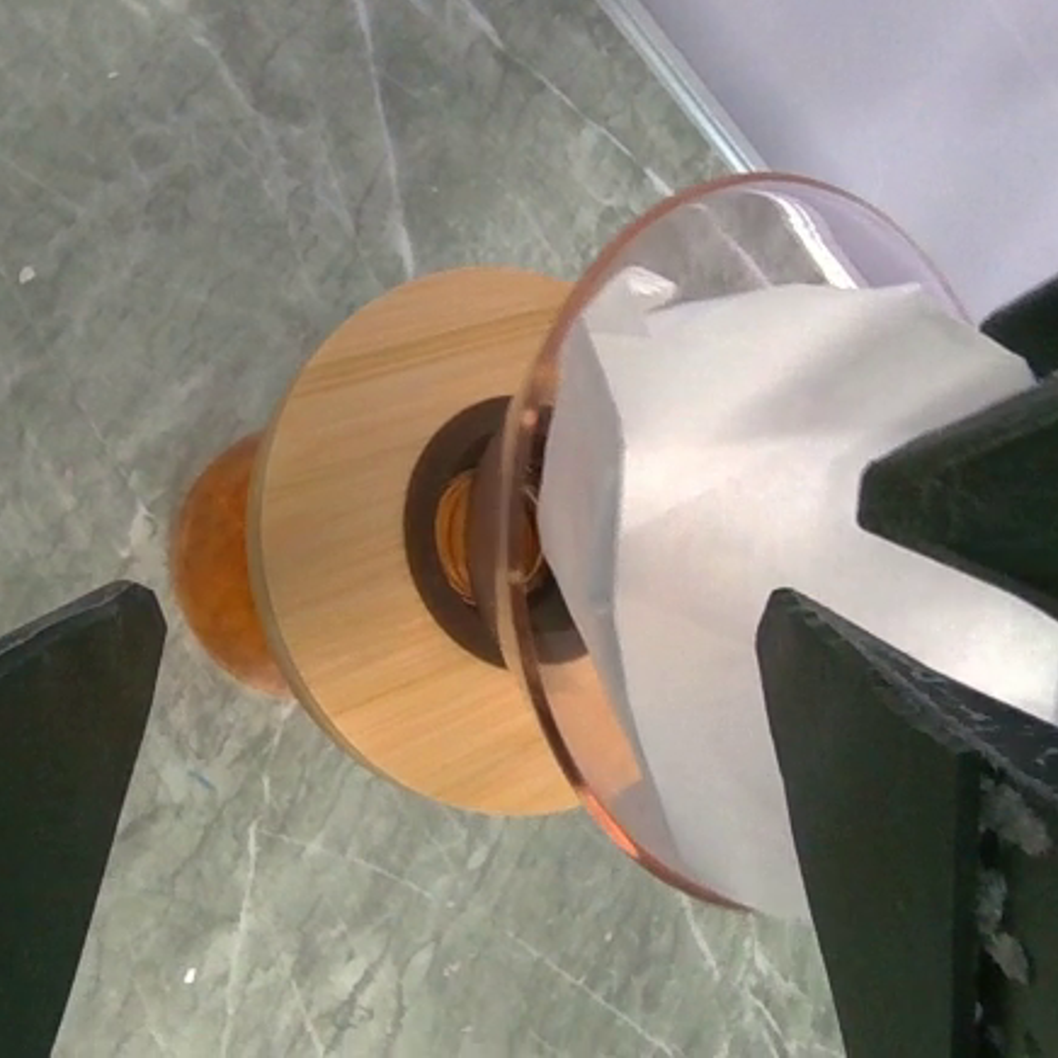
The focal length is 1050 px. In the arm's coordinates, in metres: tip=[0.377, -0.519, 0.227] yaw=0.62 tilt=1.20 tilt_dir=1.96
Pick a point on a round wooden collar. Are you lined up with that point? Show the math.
Round wooden collar: pixel (425, 712)
Going straight down, the gripper lands at: (305, 639)
Gap right in the picture: about 0.026 m
Gap up in the picture: about -0.014 m
Picture right, in the arm's axes = (cos(yaw), sin(yaw)) = (cos(0.62), sin(0.62)) = (0.814, 0.581)
Picture up, in the arm's axes = (-sin(yaw), cos(yaw)) = (-0.581, 0.814)
Move = gap right * picture right + gap up * picture up = 0.026 * (0.814, 0.581) + (-0.014) * (-0.581, 0.814) = (0.029, 0.004) m
Target = tip + move = (0.377, -0.519) + (0.029, 0.004) = (0.406, -0.515) m
Distance to move = sqrt(0.029^2 + 0.004^2) = 0.029 m
Lined up (within 0.02 m)? 0.029 >= 0.02, so no
